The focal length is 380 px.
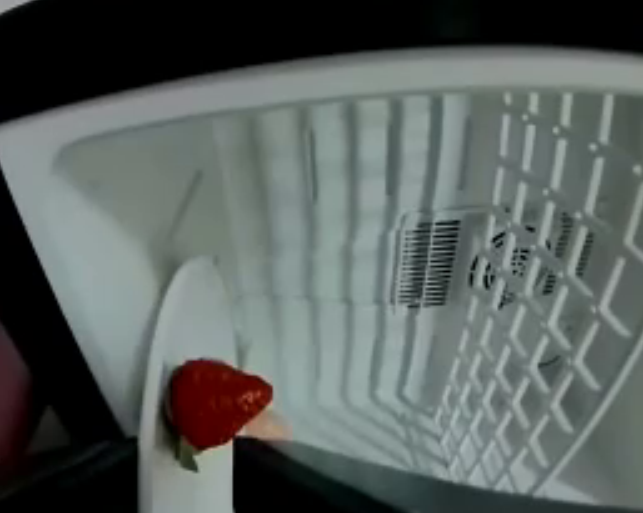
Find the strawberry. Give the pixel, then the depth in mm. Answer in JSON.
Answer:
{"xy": [218, 401], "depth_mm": 114}

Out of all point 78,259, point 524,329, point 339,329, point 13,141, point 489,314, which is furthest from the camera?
point 339,329

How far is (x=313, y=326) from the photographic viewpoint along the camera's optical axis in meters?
0.360

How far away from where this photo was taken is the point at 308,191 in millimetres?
291

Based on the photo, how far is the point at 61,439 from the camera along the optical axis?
127 millimetres

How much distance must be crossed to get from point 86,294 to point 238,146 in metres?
0.200

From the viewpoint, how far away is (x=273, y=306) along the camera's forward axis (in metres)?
0.343

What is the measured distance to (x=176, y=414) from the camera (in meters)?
0.112

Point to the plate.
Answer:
(183, 504)

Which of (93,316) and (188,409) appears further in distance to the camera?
(188,409)

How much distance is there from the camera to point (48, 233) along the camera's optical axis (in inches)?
2.88

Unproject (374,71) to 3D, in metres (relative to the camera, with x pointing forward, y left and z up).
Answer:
(0.064, -0.010, 0.031)

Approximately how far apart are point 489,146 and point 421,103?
58mm

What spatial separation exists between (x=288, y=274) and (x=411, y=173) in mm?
127

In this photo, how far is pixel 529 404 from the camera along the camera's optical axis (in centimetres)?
24.2

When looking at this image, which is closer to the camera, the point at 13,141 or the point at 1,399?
the point at 13,141

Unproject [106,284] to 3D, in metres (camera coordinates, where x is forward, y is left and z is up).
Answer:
(0.098, 0.062, -0.008)

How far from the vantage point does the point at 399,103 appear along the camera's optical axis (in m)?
0.264

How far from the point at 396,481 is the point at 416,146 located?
250 millimetres
